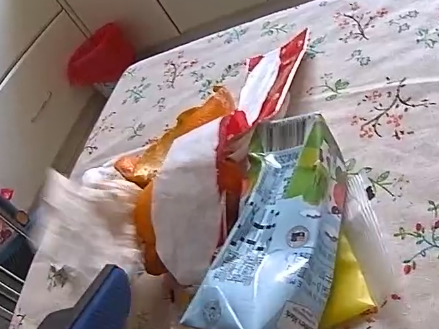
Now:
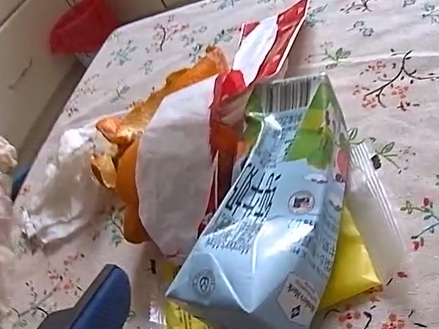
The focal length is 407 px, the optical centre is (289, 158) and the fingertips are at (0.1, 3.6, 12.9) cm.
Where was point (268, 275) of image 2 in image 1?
[268, 304]
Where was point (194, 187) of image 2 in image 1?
[205, 224]
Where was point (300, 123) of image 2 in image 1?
[297, 161]
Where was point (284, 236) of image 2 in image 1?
[282, 268]
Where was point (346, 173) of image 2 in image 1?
[343, 204]
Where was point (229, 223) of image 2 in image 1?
[234, 257]
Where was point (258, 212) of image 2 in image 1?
[260, 247]
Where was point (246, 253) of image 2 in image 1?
[249, 284]
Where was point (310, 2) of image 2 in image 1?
[309, 33]
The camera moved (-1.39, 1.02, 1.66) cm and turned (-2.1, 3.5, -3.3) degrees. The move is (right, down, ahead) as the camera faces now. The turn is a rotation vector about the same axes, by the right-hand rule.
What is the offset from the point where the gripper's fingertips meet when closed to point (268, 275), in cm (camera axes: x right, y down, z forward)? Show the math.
Match in image 1: (268, 304)
Lens distortion: small
Corrected for the turn = (268, 304) rotated by (2.1, -3.5, 3.3) degrees = (235, 286)
Parallax in x = 235 − 268 = -33 px
Pixels from centre = 235 − 289 = -54 px
Depth = (focal length × move right − pixels from centre × move ahead) ÷ parallax = (407 × (-1.39) − (-54) × 1.66) ÷ (-33) = (-565.73 − (-89.64)) ÷ (-33) = -476.09 ÷ (-33) = 14.4 cm
Right of the camera ≈ -0.7 cm
Down from the camera ≈ 4.3 cm
From the fingertips = (right, down, depth) − fingertips = (-0.7, 4.3, 14.4) − (0.1, 3.6, 12.9) = (-0.8, 0.7, 1.5) cm
Would closing now pinch that exact spot? maybe
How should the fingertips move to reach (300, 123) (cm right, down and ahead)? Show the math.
Match in image 1: (297, 161)
Lens distortion: small
Corrected for the turn = (297, 161) rotated by (2.1, -3.5, 3.3) degrees = (272, 146)
Parallax in x = 272 − 300 = -28 px
Pixels from centre = 272 − 289 = -17 px
Depth = (focal length × move right − pixels from centre × move ahead) ÷ parallax = (407 × (-1.39) − (-17) × 1.66) ÷ (-28) = (-565.73 − (-28.22)) ÷ (-28) = -537.51 ÷ (-28) = 19.2 cm
Right of the camera = (x − centre x) × depth ÷ focal length = (300 − 289) × 19.2 ÷ 407 = 0.5 cm
Down from the camera = (y − centre y) × depth ÷ focal length = (123 − 158) × 19.2 ÷ 407 = -1.7 cm
From the fingertips = (right, down, depth) − fingertips = (0.5, -1.7, 19.2) − (0.1, 3.6, 12.9) = (0.4, -5.3, 6.3) cm
Would closing now pinch that exact spot? no
